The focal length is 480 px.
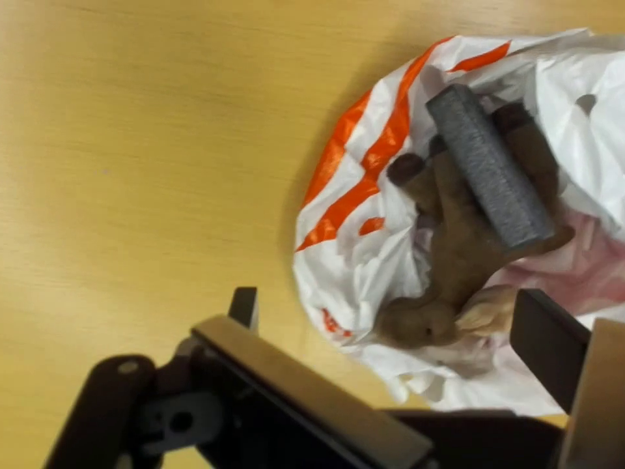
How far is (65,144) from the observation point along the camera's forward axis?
441 millimetres

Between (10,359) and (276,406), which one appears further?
(10,359)

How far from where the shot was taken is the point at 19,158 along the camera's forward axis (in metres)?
0.446

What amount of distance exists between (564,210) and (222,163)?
0.290 meters

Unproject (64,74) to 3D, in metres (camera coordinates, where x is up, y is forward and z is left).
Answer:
(0.142, 0.419, 0.221)

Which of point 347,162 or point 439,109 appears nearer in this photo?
point 439,109

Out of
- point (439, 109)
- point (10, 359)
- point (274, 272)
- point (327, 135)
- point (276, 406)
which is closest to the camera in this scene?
point (276, 406)

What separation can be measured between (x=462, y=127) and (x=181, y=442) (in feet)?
0.990

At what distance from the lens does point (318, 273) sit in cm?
43.3

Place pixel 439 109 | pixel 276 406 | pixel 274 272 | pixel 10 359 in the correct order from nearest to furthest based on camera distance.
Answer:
pixel 276 406
pixel 439 109
pixel 274 272
pixel 10 359

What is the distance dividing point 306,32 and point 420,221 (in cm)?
18.8

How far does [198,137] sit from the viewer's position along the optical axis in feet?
1.428

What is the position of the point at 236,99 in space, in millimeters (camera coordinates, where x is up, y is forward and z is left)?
(120, 423, 68)

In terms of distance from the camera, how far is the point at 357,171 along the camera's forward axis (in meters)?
0.405

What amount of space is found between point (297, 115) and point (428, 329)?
21.7 cm

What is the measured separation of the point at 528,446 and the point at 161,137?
413mm

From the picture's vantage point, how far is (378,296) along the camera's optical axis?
16.87 inches

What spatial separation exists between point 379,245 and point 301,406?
1.127 ft

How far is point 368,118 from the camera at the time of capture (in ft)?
1.268

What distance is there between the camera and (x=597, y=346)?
113mm

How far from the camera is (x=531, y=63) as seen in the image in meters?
0.354

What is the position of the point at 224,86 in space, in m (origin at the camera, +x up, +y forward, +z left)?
(0.131, 0.419, 0.077)

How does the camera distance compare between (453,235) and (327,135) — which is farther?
(327,135)
